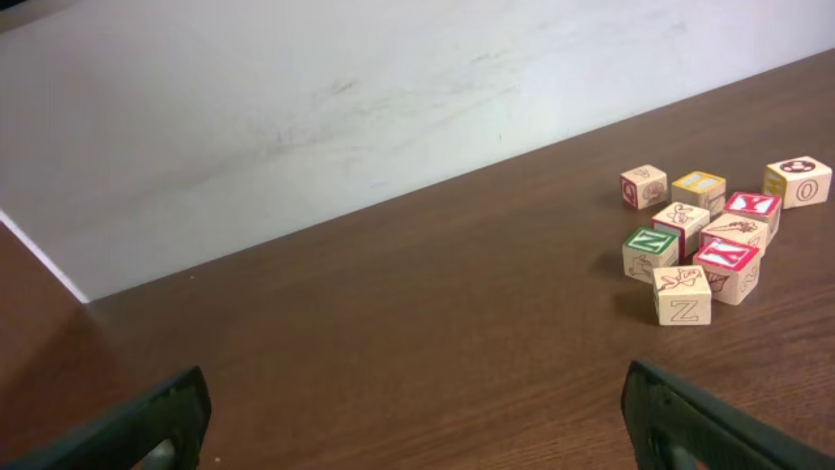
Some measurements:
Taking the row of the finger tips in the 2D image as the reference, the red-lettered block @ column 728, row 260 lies above it.
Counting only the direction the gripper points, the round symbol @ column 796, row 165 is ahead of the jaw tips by 10.6 inches.
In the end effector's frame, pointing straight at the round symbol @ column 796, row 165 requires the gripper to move down.
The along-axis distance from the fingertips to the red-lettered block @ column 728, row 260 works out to 6.9 inches.
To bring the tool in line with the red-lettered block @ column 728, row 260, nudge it right.
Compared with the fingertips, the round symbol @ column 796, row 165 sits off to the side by 12.3 inches right.
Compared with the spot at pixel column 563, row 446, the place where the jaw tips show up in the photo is higher.
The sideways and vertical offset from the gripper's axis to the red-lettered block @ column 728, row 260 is 8.2 inches right and 2.6 inches down.
